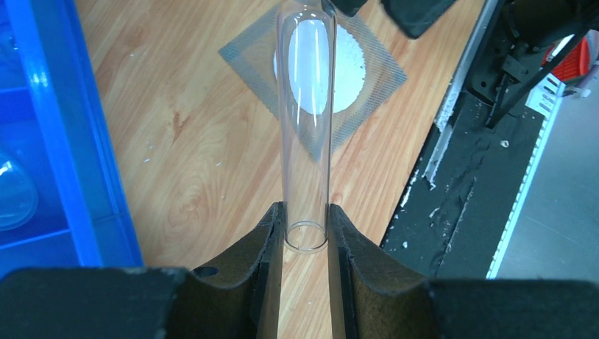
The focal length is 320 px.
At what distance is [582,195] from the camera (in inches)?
13.49

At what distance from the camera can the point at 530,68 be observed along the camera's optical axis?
0.32m

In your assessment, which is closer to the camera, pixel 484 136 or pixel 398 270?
pixel 398 270

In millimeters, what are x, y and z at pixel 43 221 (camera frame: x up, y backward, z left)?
(-36, -219, 174)

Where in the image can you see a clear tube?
(307, 119)

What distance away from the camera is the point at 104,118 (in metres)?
0.24

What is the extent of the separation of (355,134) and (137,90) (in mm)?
183

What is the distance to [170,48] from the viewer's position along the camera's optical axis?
0.26 m

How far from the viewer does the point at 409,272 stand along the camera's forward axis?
0.249ft

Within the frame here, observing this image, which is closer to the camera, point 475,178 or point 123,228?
point 123,228

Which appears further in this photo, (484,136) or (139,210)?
(484,136)

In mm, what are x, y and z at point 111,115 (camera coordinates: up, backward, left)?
(41, -245, 143)

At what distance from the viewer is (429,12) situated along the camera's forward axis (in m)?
0.07

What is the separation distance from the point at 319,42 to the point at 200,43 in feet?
0.60

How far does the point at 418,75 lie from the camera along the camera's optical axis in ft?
1.00

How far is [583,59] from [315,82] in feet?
1.31

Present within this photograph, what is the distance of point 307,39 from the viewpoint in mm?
112

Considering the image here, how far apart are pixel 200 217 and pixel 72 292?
23.2cm
